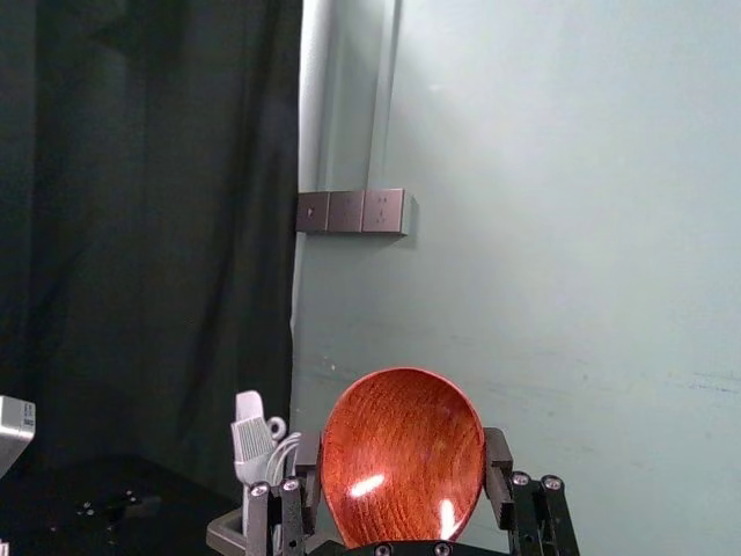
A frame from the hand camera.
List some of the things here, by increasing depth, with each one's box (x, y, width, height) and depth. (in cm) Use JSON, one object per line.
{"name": "black curtain", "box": [0, 0, 301, 495], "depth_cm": 82.5}
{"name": "wall power outlet", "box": [362, 189, 49, 46], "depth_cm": 88.6}
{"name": "wall power outlet", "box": [328, 190, 37, 43], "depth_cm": 93.3}

